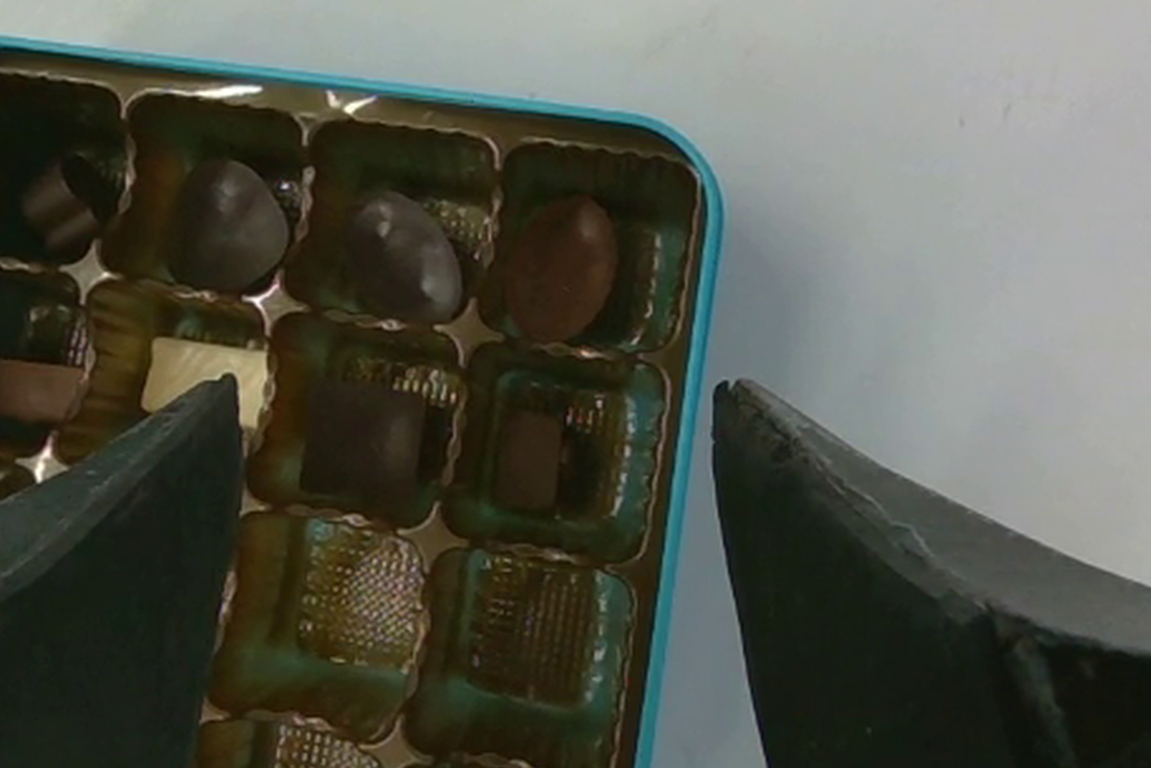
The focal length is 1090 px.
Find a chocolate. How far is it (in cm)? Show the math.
Location: (399, 250)
Edge pixels: (404, 197), (404, 318)
Apparent size = 318 - 197 = 121 px
True size ≈ 2.8 cm
Depth = focal length × true size / apparent size = 1090 × 2.8 / 121 = 25.2 cm
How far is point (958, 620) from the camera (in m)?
0.072
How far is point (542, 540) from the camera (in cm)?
24.6
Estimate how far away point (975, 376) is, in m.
0.263
